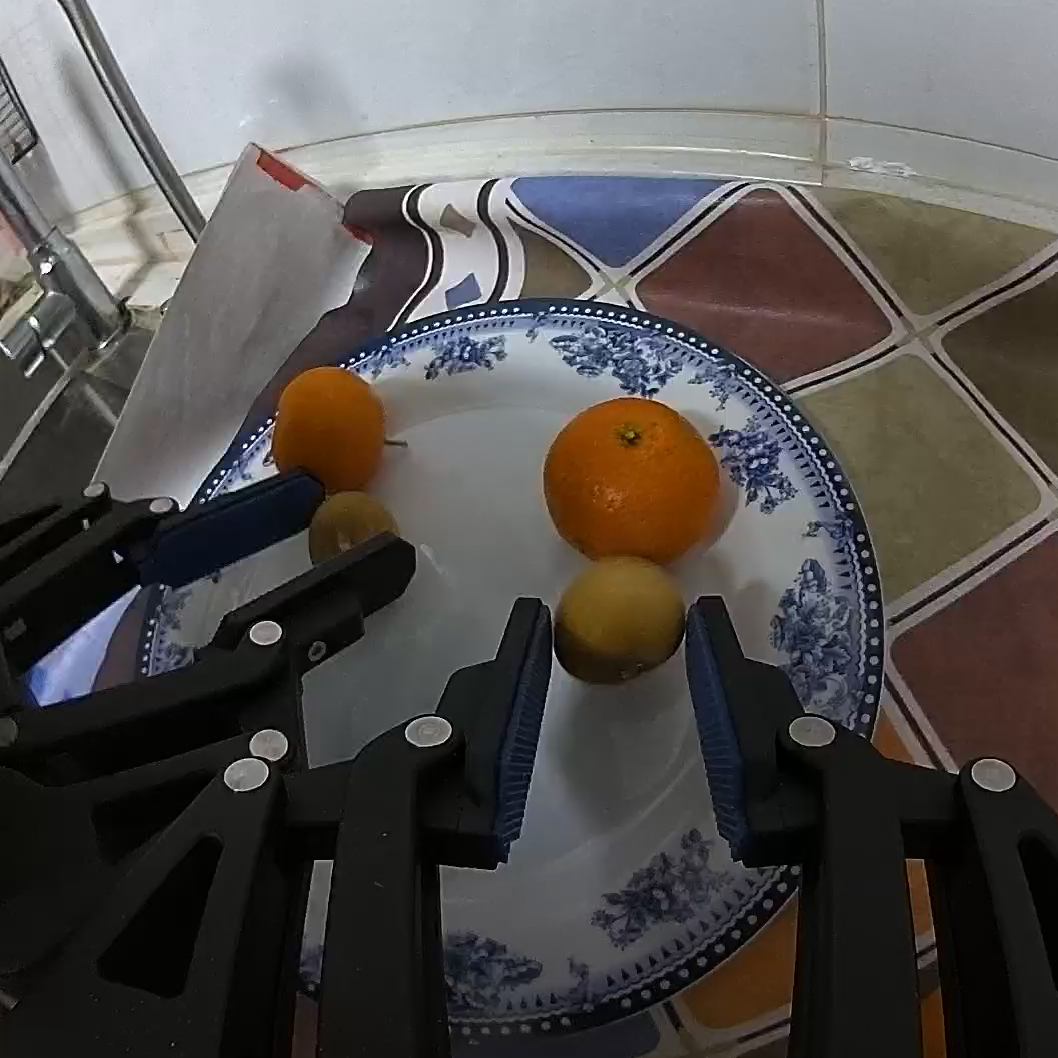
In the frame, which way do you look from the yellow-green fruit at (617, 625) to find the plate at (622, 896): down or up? down
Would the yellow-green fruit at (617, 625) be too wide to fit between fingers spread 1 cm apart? yes
